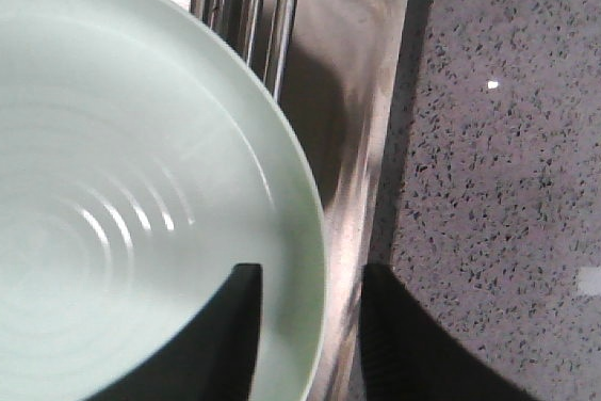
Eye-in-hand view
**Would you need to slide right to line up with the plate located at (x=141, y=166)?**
No.

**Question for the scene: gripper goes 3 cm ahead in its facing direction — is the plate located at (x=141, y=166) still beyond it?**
Yes.

